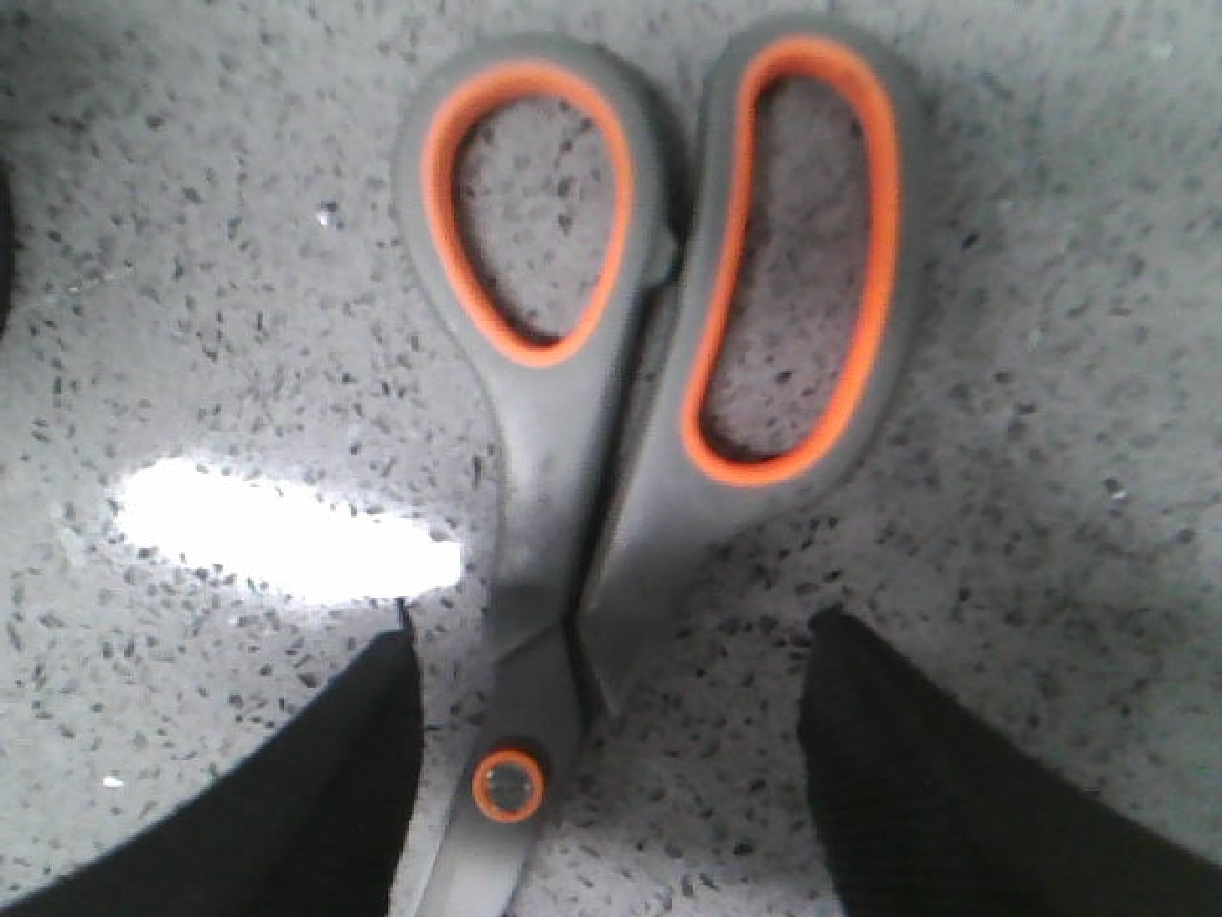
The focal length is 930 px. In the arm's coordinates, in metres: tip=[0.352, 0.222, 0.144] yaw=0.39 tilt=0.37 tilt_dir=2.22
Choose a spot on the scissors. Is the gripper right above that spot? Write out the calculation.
Scissors: pixel (600, 549)
Going straight down, the gripper lands at: (635, 658)
Error right in the picture ≈ -0.004 m
Error up in the picture ≈ 0.016 m
Picture right, in the arm's axes = (cos(yaw), sin(yaw)) = (cos(0.39), sin(0.39)) = (0.925, 0.380)
Picture up, in the arm's axes = (-sin(yaw), cos(yaw)) = (-0.380, 0.925)
Move = error right * picture right + error up * picture up = -0.004 * (0.925, 0.380) + 0.016 * (-0.380, 0.925) = (-0.010, 0.013) m
Goal = tip + move = (0.352, 0.222) + (-0.010, 0.013) = (0.342, 0.235) m
Distance to move = sqrt((-0.010)^2 + 0.013^2) = 0.016 m
Lined up (within 0.02 m)? 0.016 < 0.02, so yes
